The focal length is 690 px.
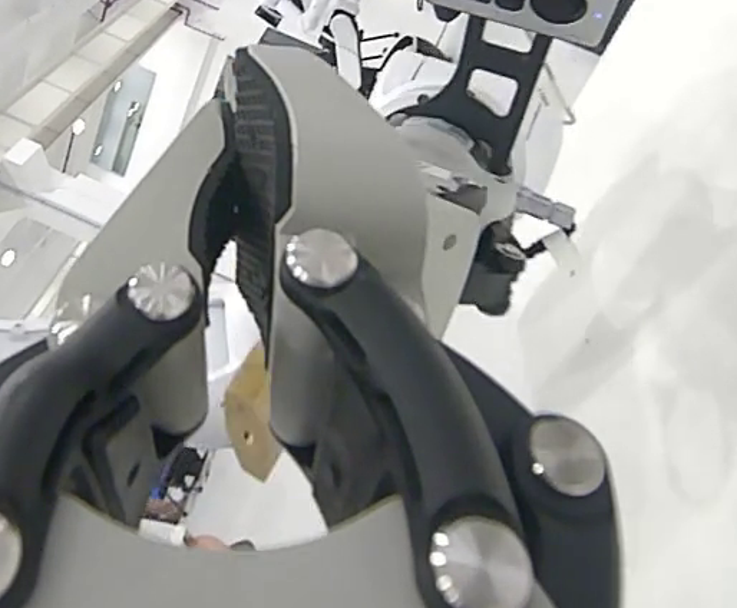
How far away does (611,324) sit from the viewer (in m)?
0.457

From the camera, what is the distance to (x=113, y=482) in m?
0.085

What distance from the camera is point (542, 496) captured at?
0.081 meters

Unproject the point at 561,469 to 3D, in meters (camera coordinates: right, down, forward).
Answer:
(0.019, 0.016, 0.082)

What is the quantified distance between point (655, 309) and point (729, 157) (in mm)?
89

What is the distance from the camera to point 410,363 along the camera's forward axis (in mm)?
83

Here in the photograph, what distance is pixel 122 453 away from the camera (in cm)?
8.5

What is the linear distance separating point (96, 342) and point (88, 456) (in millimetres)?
12

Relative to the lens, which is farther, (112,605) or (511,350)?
(511,350)

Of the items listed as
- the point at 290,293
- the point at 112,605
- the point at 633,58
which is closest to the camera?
the point at 112,605

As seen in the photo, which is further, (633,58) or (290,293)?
(633,58)

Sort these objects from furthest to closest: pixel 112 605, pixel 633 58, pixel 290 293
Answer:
pixel 633 58
pixel 290 293
pixel 112 605

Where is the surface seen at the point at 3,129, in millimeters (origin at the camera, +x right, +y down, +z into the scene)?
(-3190, -1441, 5505)

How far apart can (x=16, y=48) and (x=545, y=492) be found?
6265mm

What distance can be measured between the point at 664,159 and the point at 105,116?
645.7 cm

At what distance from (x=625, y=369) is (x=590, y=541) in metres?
0.373

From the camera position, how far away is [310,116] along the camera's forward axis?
10.2 cm

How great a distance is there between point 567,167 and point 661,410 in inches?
9.29

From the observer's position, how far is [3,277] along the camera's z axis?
543.5cm

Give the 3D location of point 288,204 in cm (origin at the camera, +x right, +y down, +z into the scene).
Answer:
(-1.1, -1.4, 10.3)

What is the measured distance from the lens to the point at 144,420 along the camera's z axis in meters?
0.087

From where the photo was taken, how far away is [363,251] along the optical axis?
9.8 cm
